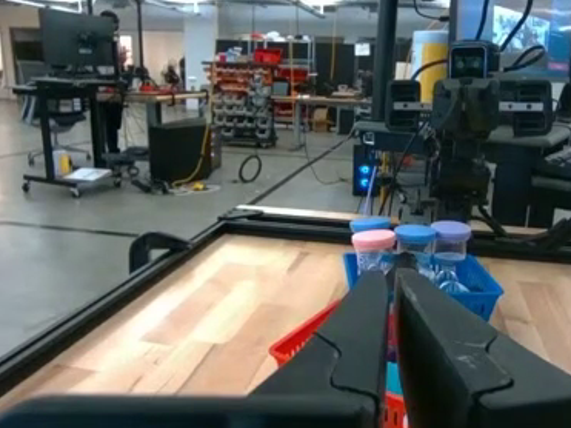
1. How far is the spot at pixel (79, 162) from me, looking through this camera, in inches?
183.4
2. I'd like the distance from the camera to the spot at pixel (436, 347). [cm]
7.0
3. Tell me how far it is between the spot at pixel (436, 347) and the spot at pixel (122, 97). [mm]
4647
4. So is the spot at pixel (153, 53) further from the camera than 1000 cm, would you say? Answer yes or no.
No
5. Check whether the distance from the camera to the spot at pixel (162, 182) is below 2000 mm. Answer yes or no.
No
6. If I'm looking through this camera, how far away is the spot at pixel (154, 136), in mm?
4403
